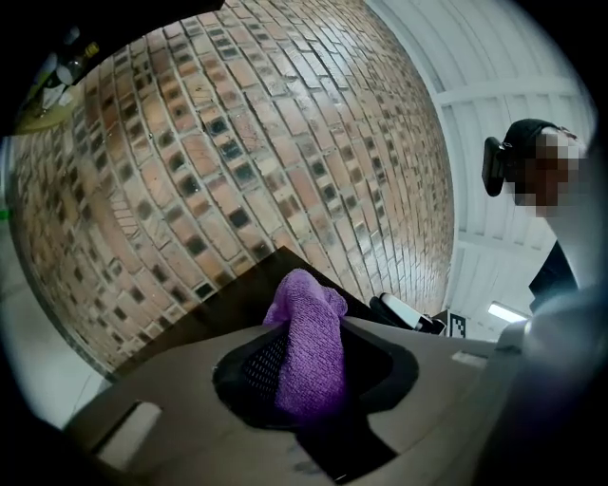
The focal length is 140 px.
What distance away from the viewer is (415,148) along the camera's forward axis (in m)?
0.54

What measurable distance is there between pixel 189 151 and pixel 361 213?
0.51 metres

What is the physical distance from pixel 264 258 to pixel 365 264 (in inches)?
14.89

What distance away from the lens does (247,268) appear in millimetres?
347

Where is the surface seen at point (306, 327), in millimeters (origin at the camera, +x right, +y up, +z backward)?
(-2, -56, -88)

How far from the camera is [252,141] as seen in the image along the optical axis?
284mm

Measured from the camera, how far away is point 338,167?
0.39m

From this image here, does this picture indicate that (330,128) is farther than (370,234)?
No

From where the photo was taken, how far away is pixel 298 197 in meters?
0.36

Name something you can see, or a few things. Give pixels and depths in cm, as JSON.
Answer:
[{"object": "cloth", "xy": [309, 351], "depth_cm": 7.5}]

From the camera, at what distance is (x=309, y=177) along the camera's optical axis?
36.2 cm

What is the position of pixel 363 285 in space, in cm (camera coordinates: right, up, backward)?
(22.3, -17.1, -55.3)

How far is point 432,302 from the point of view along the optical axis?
3.875ft

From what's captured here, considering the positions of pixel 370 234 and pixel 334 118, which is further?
pixel 370 234

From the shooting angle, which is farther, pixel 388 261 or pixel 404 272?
pixel 404 272

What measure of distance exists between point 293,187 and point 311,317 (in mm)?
328

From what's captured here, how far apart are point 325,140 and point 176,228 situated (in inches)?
17.52

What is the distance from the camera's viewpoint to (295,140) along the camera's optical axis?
32.4 cm
